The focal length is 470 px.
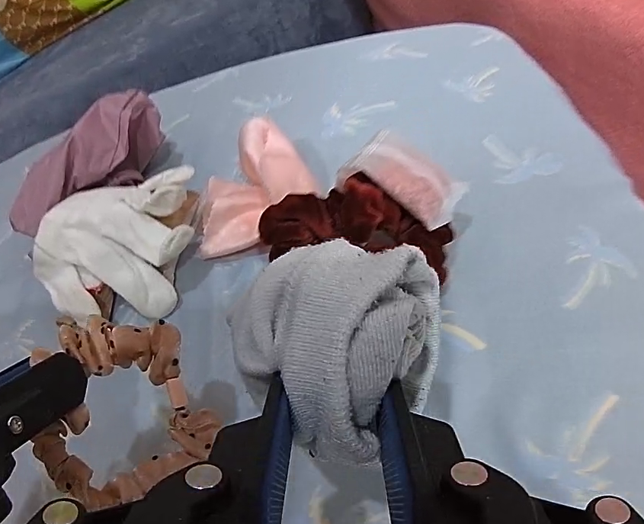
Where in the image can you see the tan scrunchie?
(126, 356)

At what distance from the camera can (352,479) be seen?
0.566ft

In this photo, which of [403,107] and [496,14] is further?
[496,14]

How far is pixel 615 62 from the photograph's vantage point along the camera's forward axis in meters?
0.313

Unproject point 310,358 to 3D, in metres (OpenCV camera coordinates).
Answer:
(-0.002, 0.021, 0.100)

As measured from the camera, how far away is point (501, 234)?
230 millimetres

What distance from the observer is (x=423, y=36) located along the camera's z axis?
38.3cm

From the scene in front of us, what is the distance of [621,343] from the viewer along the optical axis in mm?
177

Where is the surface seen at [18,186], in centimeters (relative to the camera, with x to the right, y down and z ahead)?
(-31.3, -7.9, 41.0)

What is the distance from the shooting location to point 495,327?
0.199m

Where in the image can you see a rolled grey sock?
[341, 316]

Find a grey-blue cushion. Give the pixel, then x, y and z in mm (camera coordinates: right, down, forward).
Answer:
(180, 19), at (-216, -367, 626)

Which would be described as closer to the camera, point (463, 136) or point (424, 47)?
point (463, 136)

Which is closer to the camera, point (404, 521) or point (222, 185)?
point (404, 521)

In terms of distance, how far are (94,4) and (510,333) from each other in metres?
0.955

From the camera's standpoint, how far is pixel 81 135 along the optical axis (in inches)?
10.49

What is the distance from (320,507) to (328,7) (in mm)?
677

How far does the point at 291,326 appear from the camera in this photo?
106 millimetres

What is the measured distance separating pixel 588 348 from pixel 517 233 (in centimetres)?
7.3
